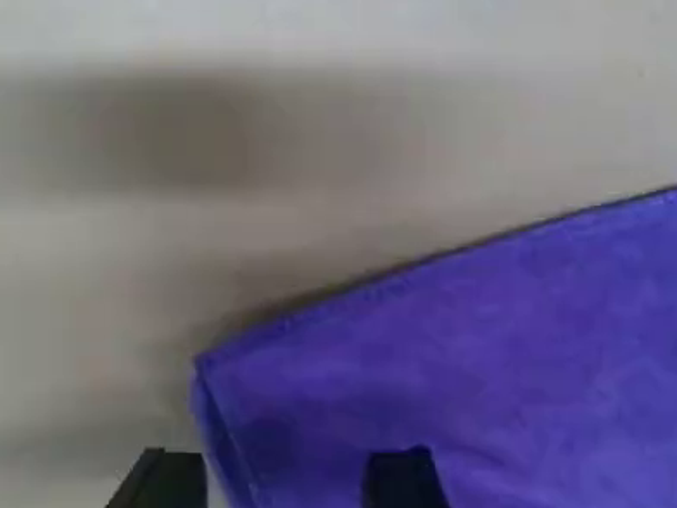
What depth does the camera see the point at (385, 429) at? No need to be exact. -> Roughly 199 mm.
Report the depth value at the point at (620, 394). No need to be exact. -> Roughly 207 mm.
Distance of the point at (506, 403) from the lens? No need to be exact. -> Roughly 203 mm.
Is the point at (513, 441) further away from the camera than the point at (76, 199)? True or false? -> True.
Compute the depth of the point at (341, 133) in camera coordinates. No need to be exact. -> Roughly 173 mm.
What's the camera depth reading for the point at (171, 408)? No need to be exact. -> Roughly 190 mm.
